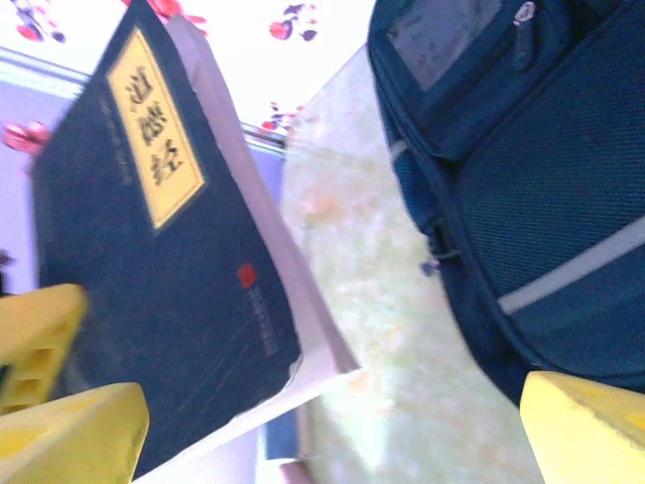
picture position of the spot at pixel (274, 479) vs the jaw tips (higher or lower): lower
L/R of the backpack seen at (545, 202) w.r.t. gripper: right
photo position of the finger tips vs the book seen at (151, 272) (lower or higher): lower
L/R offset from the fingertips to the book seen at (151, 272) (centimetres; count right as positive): -7
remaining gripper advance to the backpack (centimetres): 13
